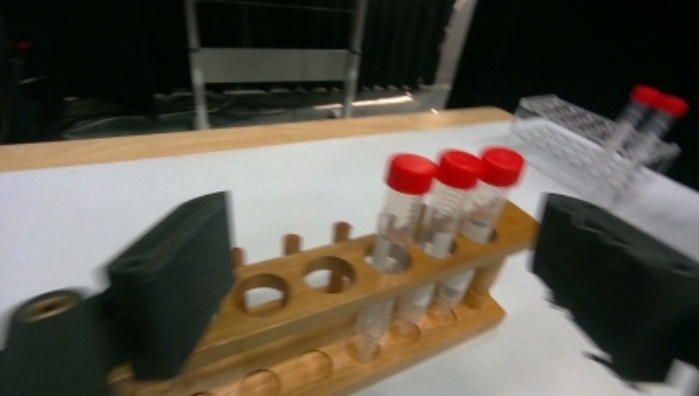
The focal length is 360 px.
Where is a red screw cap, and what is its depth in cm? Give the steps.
Position in the image: (459, 164)
Edge pixels: (439, 165), (479, 173)
Size in the image = sqrt((479 - 439)^2 + (173 - 165)^2) = 41 px
Actual size: about 1.8 cm
Depth = focal length * actual size / size in the image = 360 * 1.8 / 41 = 15.8 cm
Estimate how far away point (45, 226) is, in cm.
27.1
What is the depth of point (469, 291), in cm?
23.9
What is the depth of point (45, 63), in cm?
152.7
